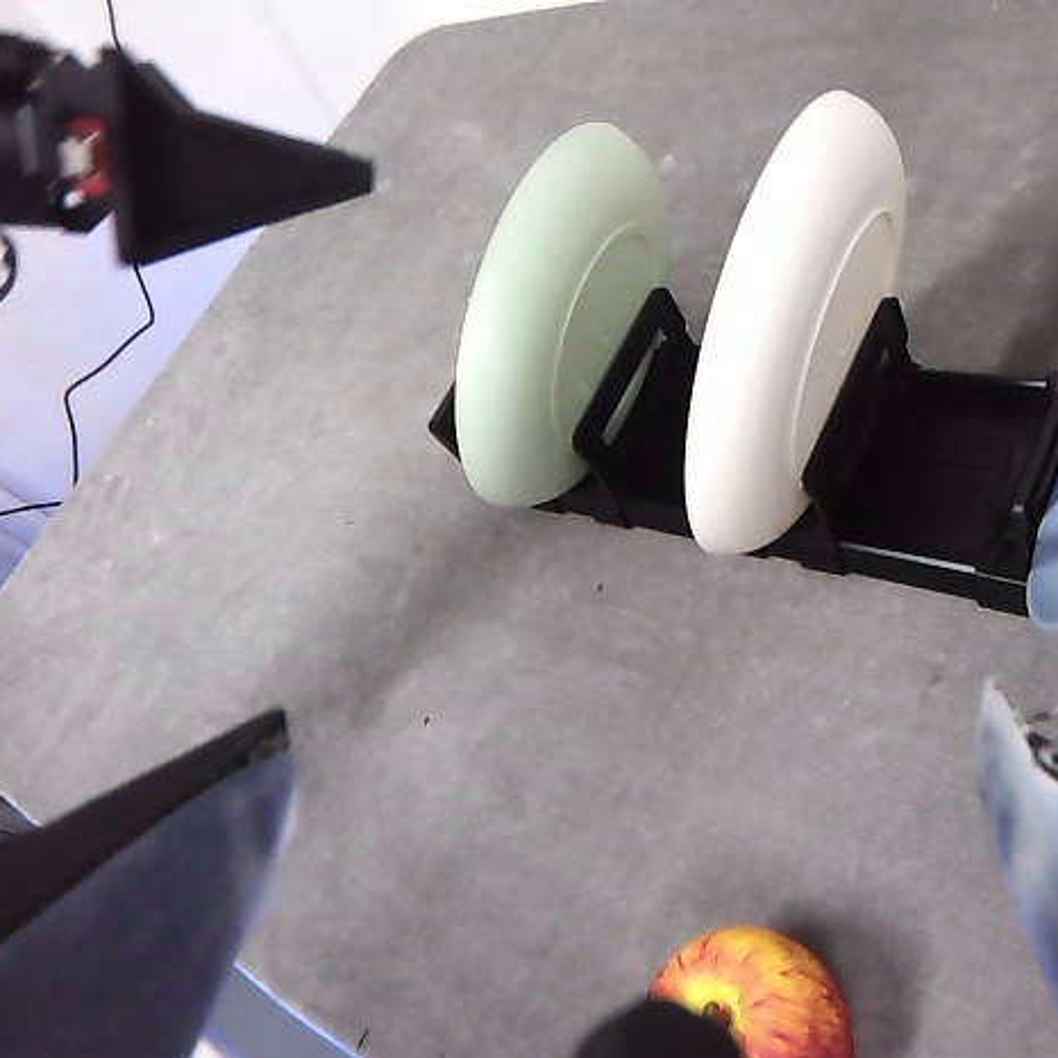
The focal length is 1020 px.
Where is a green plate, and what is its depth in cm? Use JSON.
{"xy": [557, 309], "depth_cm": 46.2}
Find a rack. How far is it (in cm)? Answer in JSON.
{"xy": [925, 486], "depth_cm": 49.9}
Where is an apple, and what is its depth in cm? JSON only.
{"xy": [759, 1009], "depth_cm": 35.0}
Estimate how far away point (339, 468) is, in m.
0.725
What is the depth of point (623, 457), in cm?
56.6
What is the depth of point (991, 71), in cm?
63.8
